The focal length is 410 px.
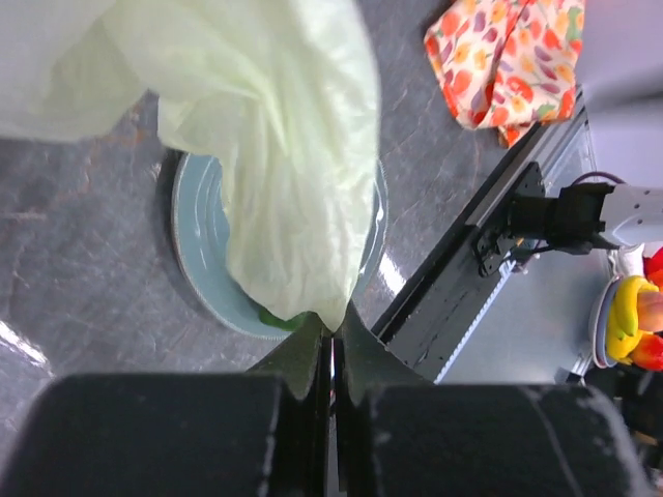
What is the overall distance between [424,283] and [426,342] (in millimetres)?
77

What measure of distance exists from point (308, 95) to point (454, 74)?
1.346 feet

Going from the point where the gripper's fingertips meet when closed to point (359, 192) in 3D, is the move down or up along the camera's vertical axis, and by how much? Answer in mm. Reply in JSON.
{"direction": "up", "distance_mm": 37}

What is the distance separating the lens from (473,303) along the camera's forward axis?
22.84 inches

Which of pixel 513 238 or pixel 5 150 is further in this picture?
pixel 513 238

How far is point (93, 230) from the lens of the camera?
0.272 m

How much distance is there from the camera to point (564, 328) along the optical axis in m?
0.810

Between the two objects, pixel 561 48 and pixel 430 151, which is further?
pixel 561 48

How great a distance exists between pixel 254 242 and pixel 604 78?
2.581 feet

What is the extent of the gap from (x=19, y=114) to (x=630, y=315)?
974mm

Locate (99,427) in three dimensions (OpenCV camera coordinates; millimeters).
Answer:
(-18, 14, 31)

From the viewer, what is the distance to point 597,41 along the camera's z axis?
2.141ft

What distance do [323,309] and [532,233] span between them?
0.530 m

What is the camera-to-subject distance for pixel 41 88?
0.777 feet

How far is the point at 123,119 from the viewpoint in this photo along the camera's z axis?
27.4 cm

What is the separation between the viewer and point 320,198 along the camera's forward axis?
0.124m

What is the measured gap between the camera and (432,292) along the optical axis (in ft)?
1.708

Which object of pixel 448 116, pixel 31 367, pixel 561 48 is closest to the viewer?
pixel 31 367

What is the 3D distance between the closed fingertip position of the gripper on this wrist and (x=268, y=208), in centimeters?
4.2

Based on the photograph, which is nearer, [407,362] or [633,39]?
[407,362]

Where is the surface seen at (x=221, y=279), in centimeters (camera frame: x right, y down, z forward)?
(-9.3, 2.3, 32.4)

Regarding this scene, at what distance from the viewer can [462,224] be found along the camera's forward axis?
54.7cm

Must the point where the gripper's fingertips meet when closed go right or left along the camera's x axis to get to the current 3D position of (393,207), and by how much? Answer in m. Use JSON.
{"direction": "right", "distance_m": 0.064}

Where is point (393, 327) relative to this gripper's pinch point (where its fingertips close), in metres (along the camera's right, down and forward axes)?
(0.068, 0.074, 0.337)

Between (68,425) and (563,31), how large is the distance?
72.7cm

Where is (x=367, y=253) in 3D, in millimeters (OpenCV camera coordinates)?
(31, 3, 418)

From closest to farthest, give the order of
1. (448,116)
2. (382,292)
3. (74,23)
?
(74,23), (382,292), (448,116)
